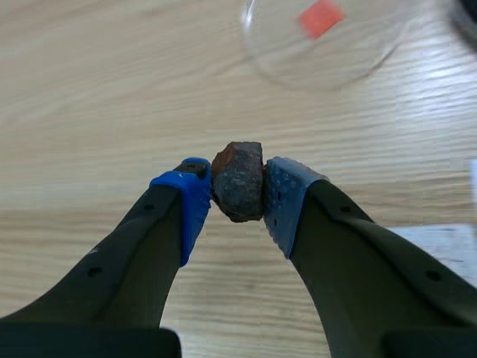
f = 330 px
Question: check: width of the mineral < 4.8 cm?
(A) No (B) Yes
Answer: (B) Yes

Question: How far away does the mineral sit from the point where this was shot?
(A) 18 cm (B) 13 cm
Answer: (B) 13 cm

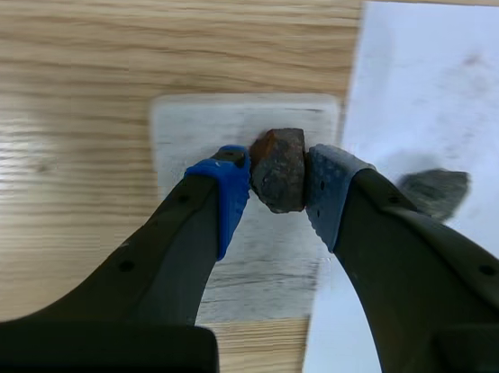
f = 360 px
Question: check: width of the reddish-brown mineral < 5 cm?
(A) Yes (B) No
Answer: (A) Yes

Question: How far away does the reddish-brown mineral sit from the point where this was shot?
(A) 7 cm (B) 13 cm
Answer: (B) 13 cm

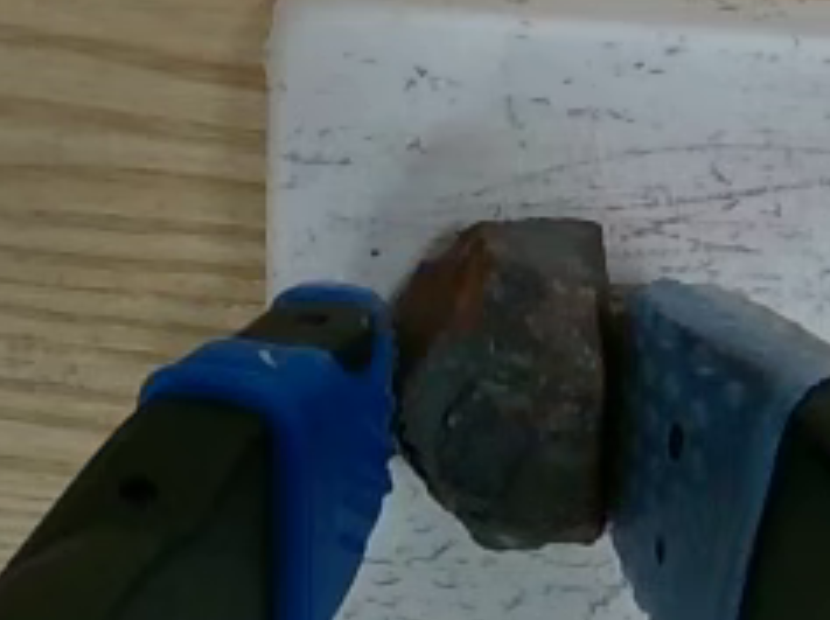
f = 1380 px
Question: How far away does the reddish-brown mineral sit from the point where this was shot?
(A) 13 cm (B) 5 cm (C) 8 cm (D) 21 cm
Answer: (A) 13 cm

